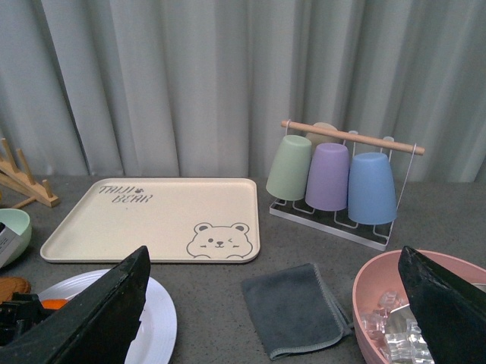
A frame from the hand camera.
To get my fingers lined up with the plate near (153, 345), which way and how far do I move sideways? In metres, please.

left 0.117 metres

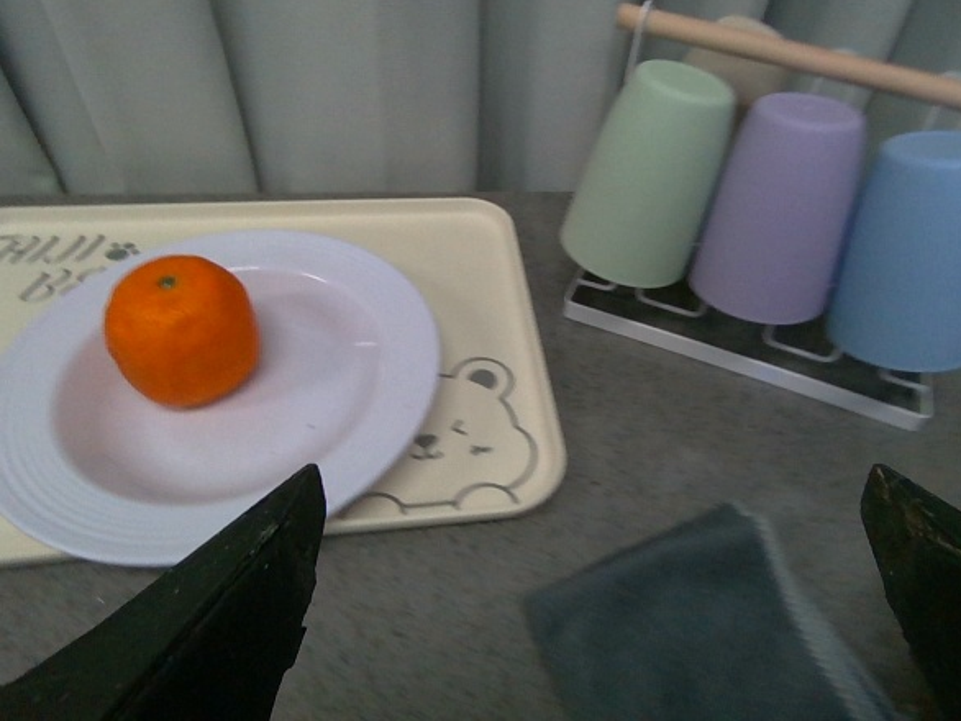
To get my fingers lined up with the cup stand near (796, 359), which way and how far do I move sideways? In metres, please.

right 0.163 metres

